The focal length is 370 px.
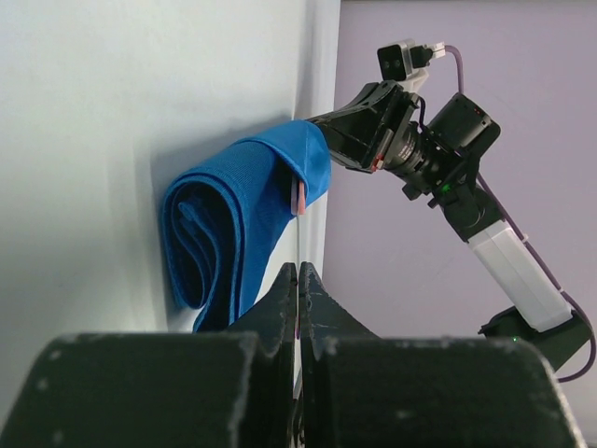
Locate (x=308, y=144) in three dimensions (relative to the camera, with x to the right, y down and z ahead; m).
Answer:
(0.006, -0.071, 0.311)

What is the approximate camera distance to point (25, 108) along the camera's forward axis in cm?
8.0

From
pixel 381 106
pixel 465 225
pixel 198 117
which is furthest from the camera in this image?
pixel 465 225

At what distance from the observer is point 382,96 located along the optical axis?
0.40 m

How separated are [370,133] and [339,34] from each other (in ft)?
1.65

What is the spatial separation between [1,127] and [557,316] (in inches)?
23.47

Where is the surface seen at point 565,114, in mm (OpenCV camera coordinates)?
(556, -237, 760)

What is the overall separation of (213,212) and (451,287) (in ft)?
2.85

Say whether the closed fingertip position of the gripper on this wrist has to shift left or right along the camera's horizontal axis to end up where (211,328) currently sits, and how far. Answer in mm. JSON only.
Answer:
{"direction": "left", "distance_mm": 36}

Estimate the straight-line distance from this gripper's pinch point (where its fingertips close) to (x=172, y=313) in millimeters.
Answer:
56

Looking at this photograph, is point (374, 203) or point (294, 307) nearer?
point (294, 307)

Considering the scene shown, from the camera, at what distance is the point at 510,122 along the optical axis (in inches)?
30.88

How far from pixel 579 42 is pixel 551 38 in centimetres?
5.2

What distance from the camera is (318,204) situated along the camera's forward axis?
2.180 feet

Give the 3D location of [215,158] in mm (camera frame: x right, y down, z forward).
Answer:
(-37, -29, 153)

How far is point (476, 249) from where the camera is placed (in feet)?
1.58

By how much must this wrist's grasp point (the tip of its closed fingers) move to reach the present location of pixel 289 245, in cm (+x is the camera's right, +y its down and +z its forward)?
(-1.2, 0.3, 25.8)

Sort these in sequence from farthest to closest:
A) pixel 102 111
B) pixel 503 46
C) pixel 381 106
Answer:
pixel 503 46 > pixel 381 106 > pixel 102 111

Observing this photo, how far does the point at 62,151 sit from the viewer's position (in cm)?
9.1

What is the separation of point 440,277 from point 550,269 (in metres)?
0.24

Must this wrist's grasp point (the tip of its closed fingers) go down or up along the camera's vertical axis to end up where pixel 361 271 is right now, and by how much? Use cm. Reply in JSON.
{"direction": "down", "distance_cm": 9.3}

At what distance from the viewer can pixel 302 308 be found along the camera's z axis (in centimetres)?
9.7

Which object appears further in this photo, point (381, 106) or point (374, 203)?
point (374, 203)

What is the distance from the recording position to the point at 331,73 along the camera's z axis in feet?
2.24

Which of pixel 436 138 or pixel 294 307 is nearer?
pixel 294 307

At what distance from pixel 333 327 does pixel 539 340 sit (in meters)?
0.53

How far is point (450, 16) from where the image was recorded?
2.476 ft
